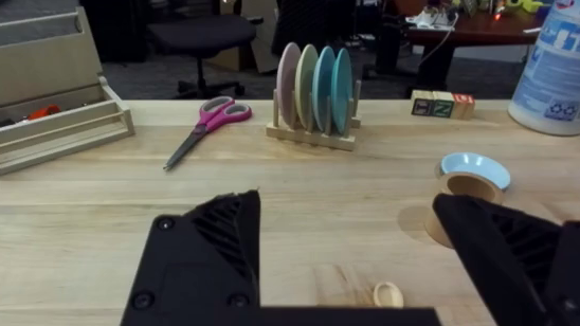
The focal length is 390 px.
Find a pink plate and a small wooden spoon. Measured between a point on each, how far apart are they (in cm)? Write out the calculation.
Pink plate: at (291, 53), depth ≈ 50.3 cm
Small wooden spoon: at (387, 296), depth ≈ 34.5 cm
Offset in the image plane ≈ 27.8 cm
Depth offset = 50.3 − 34.5 = 15.8 cm
Total distance = √(offset in the image plane² + depth offset²) = √(27.8² + 15.8²) = 32.0 cm
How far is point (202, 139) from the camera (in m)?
0.557
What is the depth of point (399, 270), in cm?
36.9
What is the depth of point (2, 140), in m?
0.494
